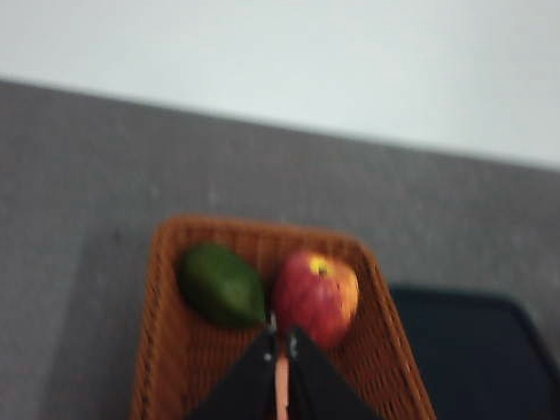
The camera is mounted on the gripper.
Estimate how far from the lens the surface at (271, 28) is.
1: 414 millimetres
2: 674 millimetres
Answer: 2
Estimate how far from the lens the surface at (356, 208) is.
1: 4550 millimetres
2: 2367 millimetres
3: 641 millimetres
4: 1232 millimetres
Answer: 3
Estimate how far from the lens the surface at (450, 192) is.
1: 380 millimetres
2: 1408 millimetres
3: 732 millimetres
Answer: 3
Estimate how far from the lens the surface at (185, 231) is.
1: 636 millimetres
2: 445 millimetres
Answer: 2
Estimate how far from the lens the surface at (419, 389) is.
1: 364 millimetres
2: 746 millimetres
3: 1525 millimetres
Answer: 1
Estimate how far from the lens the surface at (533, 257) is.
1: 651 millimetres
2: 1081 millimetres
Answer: 1
